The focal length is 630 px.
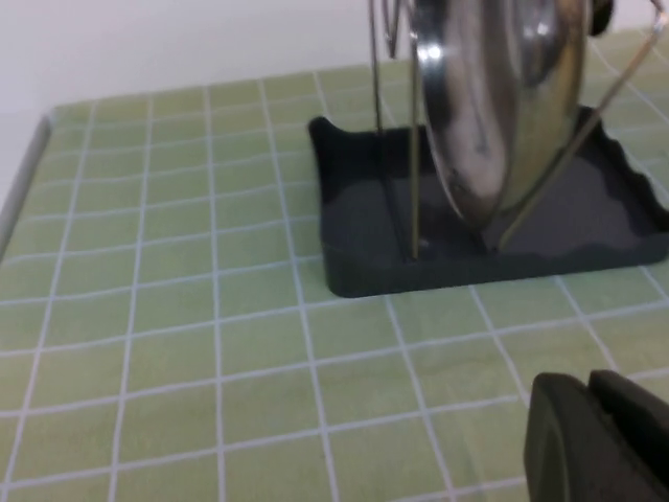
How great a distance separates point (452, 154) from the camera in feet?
1.316

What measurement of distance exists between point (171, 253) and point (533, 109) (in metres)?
0.251

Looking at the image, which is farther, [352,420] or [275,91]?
[275,91]

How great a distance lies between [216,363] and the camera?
0.346 m

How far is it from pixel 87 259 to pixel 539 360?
0.290m

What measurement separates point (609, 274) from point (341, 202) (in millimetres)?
181

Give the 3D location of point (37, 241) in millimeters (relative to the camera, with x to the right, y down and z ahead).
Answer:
(-204, -13, 442)

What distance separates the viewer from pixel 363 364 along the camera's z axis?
0.338 m

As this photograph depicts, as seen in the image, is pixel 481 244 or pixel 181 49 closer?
pixel 481 244

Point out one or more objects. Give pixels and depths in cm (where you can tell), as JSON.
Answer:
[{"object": "lid", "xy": [502, 106]}, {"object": "rack", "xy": [366, 229], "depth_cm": 42.6}]

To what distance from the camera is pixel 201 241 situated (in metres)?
0.428

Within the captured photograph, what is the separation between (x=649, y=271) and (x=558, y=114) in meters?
0.147

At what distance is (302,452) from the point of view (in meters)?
0.301

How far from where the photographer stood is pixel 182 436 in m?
0.312

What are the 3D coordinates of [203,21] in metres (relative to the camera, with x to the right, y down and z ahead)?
(-0.113, -0.211, 0.563)

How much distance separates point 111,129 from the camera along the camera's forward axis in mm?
555

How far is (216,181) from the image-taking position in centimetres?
48.1

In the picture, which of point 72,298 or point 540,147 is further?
point 72,298
